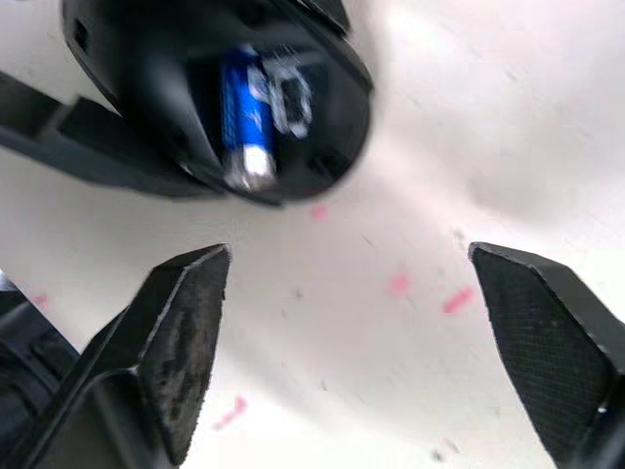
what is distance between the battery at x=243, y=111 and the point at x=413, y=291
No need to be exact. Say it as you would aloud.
Seventy-eight millimetres.
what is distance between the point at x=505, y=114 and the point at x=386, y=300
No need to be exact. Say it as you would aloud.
Sixty-eight millimetres.
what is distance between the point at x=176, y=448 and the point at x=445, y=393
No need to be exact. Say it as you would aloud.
Ninety-four millimetres.
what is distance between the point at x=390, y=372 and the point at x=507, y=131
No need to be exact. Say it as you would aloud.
Eighty-seven millimetres.
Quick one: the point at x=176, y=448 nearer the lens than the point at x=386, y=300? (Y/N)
Y.
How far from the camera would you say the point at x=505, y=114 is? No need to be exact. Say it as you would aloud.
One hundred nine millimetres.
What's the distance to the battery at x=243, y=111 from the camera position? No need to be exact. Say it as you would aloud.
One hundred nine millimetres.
